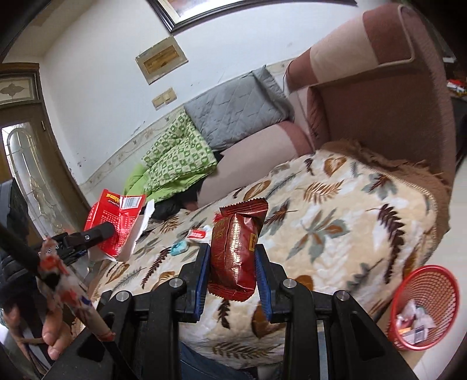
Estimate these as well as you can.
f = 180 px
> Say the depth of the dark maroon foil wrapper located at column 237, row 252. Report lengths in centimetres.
10.8 centimetres
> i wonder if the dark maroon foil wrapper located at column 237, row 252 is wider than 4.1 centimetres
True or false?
False
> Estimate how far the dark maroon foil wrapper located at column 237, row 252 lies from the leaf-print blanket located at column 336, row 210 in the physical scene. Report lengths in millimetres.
411 millimetres
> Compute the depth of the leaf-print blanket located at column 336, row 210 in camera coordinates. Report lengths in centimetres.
41.3 centimetres
